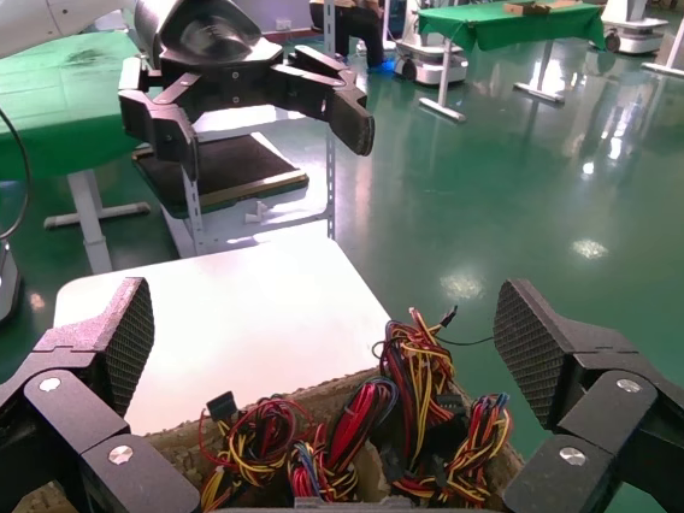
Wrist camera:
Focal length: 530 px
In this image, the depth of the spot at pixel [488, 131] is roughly 363.8 centimetres.
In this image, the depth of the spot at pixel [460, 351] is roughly 183.1 centimetres.
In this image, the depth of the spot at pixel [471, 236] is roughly 248.6 centimetres.
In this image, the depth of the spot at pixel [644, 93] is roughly 437.6 centimetres.
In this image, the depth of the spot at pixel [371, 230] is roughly 250.4 centimetres.
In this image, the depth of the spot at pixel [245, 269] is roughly 105.6 centimetres.
